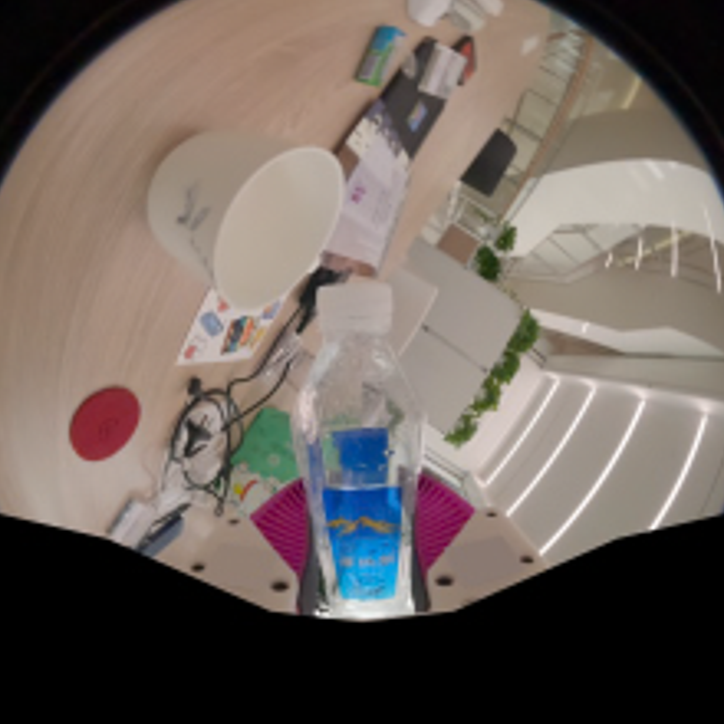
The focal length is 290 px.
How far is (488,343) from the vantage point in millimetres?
2671

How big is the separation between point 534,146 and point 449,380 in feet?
11.834

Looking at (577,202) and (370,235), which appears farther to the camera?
(577,202)

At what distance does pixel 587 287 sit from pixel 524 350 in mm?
3509

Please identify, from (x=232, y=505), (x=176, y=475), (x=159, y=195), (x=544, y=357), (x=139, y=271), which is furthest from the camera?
(x=544, y=357)

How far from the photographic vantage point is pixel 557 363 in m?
6.282

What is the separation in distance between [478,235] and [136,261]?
3305mm

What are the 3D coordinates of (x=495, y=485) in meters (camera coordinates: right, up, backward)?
(3.669, -3.412, -6.795)

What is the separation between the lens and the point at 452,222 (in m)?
2.746

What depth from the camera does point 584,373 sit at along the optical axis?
510.6 cm

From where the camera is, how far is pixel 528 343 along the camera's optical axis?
2.663 m

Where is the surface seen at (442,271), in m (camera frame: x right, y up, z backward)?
(0.815, 0.916, -2.736)

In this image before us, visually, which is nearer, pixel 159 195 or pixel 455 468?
pixel 159 195

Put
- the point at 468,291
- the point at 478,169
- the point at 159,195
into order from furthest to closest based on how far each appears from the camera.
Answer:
the point at 468,291
the point at 478,169
the point at 159,195

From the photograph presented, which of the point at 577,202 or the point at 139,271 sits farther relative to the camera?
the point at 577,202

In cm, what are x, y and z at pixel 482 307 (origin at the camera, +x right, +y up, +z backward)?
(120.5, 54.5, -268.0)

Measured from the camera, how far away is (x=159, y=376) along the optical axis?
0.729 feet

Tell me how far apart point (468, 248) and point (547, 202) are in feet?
7.264

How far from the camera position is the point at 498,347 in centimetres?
265.4

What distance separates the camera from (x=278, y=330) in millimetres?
413

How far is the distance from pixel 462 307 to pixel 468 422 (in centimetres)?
120.3

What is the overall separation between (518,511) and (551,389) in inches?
134.58

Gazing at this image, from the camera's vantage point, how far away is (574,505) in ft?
13.758
